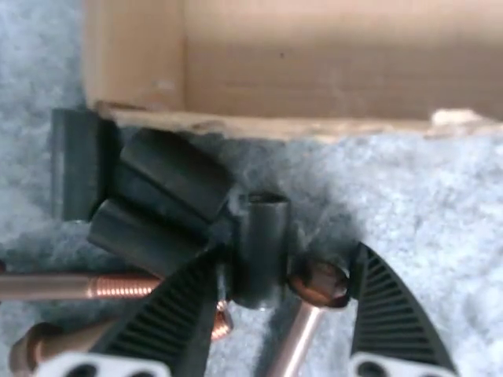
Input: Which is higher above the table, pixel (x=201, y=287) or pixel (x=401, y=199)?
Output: pixel (x=201, y=287)
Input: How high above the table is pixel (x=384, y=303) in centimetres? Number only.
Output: 2.8
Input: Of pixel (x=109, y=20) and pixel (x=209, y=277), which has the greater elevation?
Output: pixel (x=109, y=20)
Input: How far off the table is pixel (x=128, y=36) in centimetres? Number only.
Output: 4.0
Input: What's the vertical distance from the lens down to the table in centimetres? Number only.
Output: 11.9
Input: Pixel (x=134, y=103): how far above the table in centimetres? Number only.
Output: 4.0
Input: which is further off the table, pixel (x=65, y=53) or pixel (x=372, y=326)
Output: pixel (x=372, y=326)
